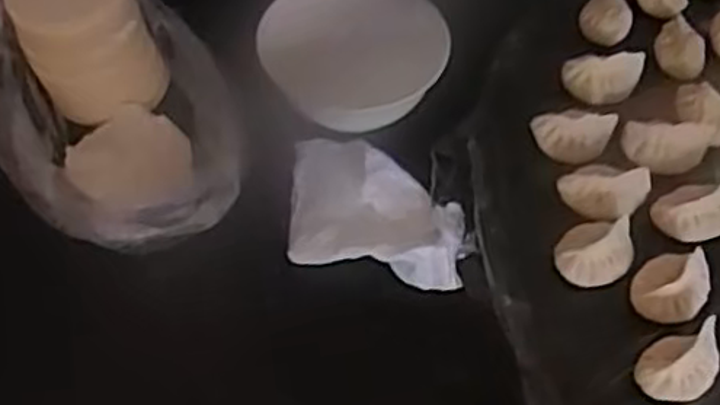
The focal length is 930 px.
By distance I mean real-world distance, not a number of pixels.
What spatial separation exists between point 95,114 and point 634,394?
39.4 centimetres

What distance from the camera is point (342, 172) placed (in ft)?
1.94

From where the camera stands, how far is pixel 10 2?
23.71 inches

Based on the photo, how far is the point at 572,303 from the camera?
1.722 feet

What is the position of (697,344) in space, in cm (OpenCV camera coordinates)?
(17.1, 7.2, 46.9)

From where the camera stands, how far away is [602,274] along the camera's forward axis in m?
0.52

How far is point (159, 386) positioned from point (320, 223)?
144 mm

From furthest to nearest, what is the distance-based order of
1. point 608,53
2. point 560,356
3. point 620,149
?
point 608,53, point 620,149, point 560,356

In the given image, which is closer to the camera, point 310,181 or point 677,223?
point 677,223

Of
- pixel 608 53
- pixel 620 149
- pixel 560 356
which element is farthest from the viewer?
pixel 608 53

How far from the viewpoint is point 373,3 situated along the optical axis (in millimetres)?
665

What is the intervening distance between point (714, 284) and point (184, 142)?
33.7 centimetres

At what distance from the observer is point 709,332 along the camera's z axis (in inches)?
18.77

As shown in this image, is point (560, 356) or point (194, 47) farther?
point (194, 47)

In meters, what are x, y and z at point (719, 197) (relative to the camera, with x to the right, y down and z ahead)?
(0.206, -0.003, 0.531)

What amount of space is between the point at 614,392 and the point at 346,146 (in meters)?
0.23

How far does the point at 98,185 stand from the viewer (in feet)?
1.92

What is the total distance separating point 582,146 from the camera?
22.68 inches

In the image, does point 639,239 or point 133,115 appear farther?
point 133,115

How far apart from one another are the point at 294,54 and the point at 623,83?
22.9 cm

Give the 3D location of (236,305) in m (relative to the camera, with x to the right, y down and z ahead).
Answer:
(-0.077, 0.064, 0.579)

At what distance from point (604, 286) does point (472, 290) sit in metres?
0.08

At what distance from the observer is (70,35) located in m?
0.58
